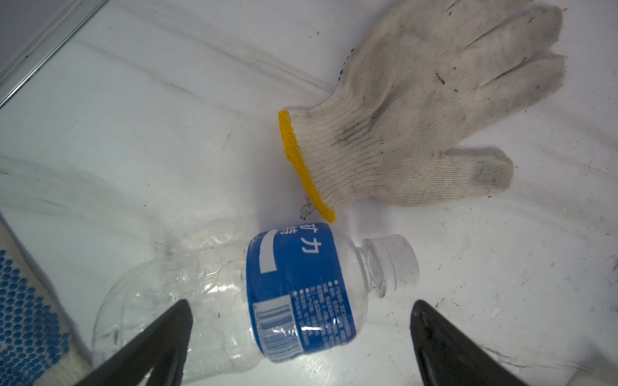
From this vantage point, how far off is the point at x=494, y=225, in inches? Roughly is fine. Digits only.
7
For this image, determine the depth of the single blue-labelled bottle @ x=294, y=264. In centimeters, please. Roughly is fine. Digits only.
10
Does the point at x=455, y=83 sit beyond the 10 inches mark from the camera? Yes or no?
No.
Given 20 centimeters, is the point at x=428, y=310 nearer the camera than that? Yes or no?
Yes.
